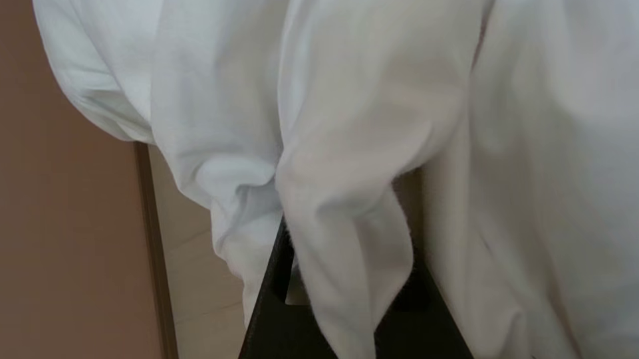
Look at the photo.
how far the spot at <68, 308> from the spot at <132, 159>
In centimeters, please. Roughly 47.2 cm
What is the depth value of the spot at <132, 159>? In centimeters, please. Roughly 126.5 cm
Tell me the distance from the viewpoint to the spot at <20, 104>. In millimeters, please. Roughly 1067 mm
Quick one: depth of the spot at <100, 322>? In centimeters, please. Roughly 100.1 cm
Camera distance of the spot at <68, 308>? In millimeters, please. Roughly 957 mm
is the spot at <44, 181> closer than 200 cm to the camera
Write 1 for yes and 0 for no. 1
